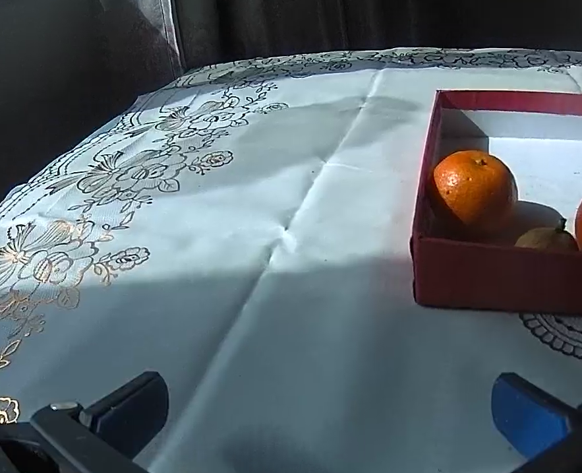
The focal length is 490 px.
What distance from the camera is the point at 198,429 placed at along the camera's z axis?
6.45 inches

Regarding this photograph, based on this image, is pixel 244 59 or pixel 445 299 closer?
pixel 445 299

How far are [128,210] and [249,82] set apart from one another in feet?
0.86

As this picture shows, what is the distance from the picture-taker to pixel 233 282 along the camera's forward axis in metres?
0.23

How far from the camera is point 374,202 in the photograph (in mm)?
273

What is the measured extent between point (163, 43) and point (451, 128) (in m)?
0.51

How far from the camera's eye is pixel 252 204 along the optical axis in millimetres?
294

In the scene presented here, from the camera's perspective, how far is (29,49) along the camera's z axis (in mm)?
656

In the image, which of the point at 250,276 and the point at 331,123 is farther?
the point at 331,123

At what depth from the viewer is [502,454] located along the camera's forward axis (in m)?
0.13

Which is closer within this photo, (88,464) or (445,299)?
(88,464)

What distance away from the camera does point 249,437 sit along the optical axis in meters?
0.16

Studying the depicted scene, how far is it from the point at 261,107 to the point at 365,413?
1.163 ft

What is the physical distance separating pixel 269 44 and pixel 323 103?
1.160 ft

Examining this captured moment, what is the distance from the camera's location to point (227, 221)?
11.12 inches

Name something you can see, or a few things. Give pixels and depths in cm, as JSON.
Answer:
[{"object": "red tray", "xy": [575, 288], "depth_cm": 16.7}, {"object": "small brown fruit", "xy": [546, 239], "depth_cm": 17.8}]

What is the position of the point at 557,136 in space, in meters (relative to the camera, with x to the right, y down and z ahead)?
(0.183, -0.071, 0.300)

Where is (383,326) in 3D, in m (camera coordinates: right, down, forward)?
(0.037, 0.036, 0.192)
